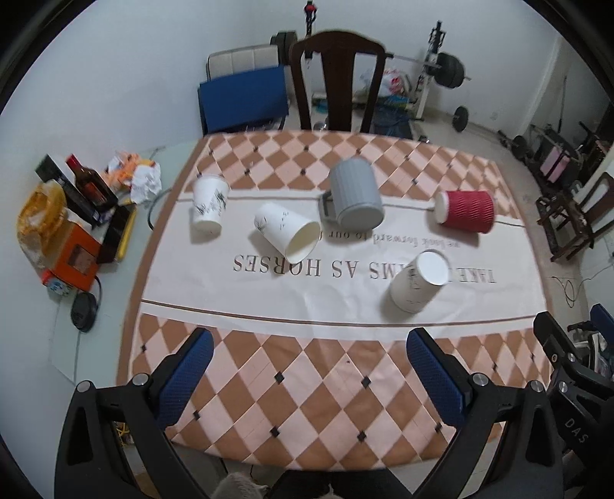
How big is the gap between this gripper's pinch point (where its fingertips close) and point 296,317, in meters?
0.221

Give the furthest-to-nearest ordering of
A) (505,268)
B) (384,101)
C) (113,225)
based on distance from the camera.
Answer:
(384,101) > (113,225) > (505,268)

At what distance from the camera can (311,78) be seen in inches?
67.55

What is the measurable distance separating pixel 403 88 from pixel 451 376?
218.8cm

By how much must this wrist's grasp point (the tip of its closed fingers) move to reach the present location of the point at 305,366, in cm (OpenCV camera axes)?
(-0.5, 11.6, 18.2)

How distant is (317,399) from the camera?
0.290 metres

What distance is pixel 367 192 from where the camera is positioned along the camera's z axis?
1.142 feet

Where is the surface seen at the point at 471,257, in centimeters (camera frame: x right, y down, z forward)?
(31.6, -0.7, 38.3)

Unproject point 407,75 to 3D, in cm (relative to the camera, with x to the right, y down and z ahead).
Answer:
(93.1, -174.6, 156.9)

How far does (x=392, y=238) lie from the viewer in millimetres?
402

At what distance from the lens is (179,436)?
0.252 metres

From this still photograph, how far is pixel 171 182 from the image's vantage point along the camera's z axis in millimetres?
492

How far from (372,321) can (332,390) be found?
119 millimetres

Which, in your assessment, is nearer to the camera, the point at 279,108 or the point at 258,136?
the point at 258,136

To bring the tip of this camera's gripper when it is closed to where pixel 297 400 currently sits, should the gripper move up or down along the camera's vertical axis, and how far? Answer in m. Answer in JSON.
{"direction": "down", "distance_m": 0.161}

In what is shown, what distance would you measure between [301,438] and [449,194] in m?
0.471

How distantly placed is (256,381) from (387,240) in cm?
31.4

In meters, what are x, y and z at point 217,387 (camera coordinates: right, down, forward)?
(-0.137, 0.188, 0.297)

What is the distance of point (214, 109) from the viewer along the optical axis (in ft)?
3.210

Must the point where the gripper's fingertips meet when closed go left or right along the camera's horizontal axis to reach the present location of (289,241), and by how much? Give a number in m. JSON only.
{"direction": "left", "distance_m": 0.027}

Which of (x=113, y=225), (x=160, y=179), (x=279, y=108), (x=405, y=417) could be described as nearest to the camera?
(x=405, y=417)

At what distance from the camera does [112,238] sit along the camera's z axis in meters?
0.398

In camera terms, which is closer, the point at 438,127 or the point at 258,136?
the point at 258,136

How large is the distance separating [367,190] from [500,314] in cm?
34.5

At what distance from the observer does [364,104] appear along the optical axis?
69.87 inches

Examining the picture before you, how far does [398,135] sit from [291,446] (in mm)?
1813
